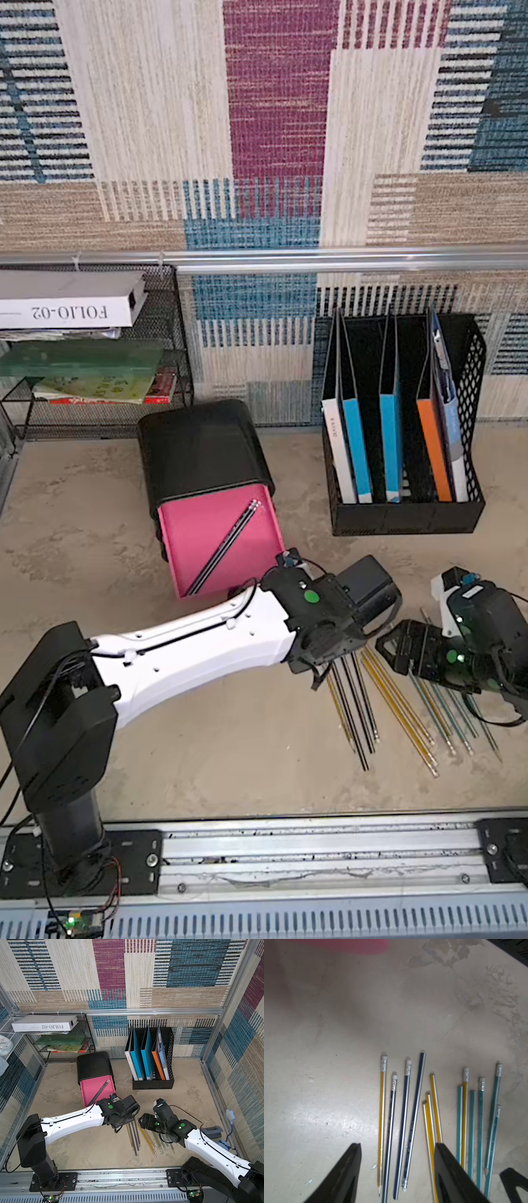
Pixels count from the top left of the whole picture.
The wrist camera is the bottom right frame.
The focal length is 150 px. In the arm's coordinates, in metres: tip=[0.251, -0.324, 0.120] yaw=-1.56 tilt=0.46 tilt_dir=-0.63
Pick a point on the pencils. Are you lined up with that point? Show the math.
Pencils: at (438, 1122)
Where the gripper would land: (377, 1101)
Offset right in the picture ≈ 0.084 m
Offset up in the picture ≈ -0.033 m
Picture right, in the arm's axes = (cos(yaw), sin(yaw)) = (cos(-1.56), sin(-1.56)) = (0.011, -1.000)
Picture up, in the arm's axes = (-sin(yaw), cos(yaw)) = (1.000, 0.011)
Move = offset right × picture right + offset up × picture up = 0.084 × (0.011, -1.000) + (-0.033) × (1.000, 0.011) = (-0.032, -0.084) m
Goal = tip + move = (0.251, -0.324) + (-0.032, -0.084) = (0.219, -0.408) m
Length of the move = √((-0.032)² + (-0.084)²) = 0.090 m
Lined up (within 0.02 m)? 0.090 ≥ 0.02, so no
